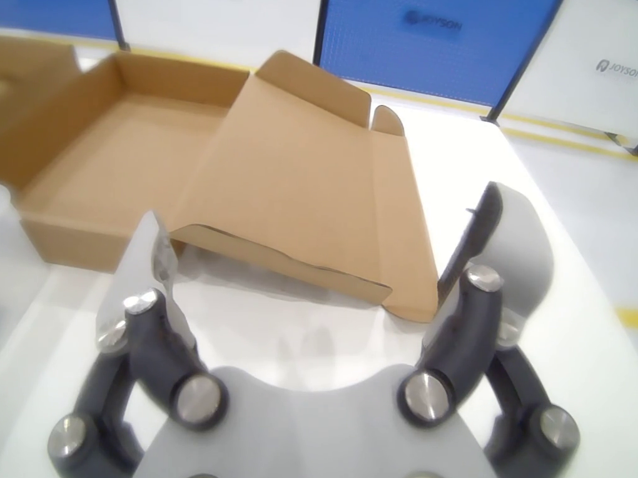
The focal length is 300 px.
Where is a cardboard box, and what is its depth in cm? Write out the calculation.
Pixel: (271, 169)
Edge pixels: (9, 131), (418, 197)
Span in pixels = √((418 − 9)² + (197 − 131)²) = 414 px
Physical span ≈ 48.3 cm
Depth = focal length × physical span ÷ span in pixels = 300 × 48.3 ÷ 414 = 35.0 cm
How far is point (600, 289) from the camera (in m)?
0.344
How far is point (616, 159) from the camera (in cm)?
240.6
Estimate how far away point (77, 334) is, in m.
0.238
